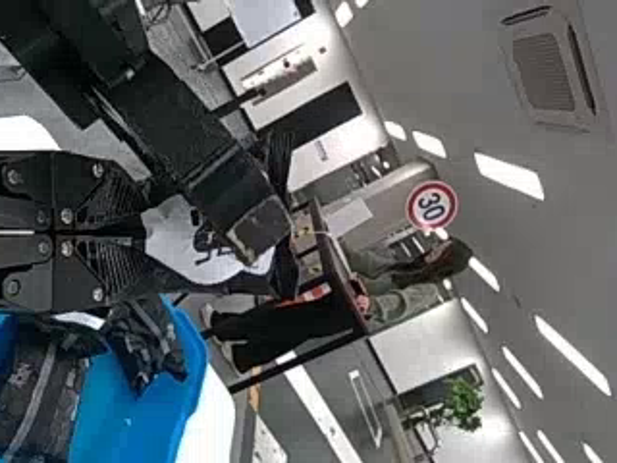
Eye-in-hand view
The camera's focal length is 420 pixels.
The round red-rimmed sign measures 43cm across.
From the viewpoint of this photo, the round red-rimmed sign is 379cm away.
